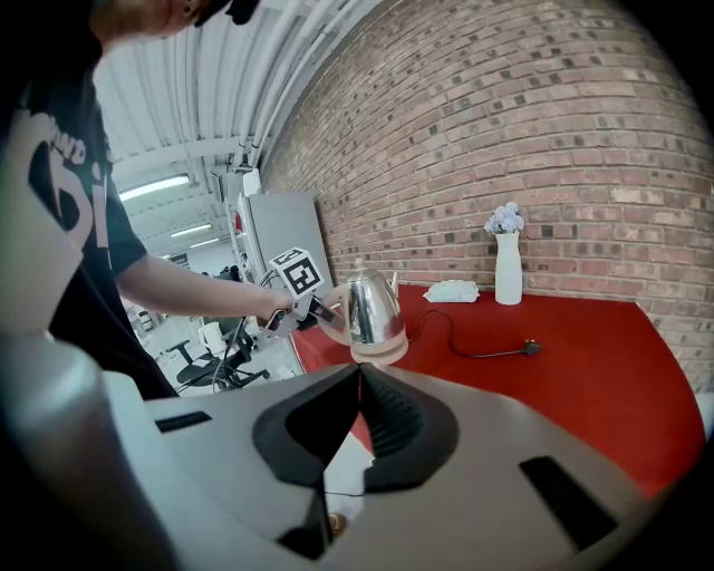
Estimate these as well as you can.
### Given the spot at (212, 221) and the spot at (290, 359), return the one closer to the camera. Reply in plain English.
Of the spot at (212, 221) and the spot at (290, 359), nearest the camera position is the spot at (290, 359).

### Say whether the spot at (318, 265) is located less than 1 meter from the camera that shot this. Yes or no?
No.

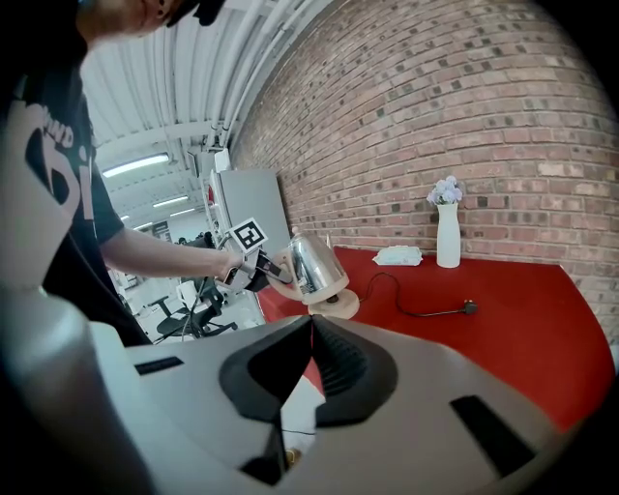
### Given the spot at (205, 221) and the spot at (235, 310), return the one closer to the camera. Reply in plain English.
Of the spot at (205, 221) and the spot at (235, 310), nearest the camera position is the spot at (235, 310).

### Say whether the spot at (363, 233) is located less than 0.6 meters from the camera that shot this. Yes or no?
No.

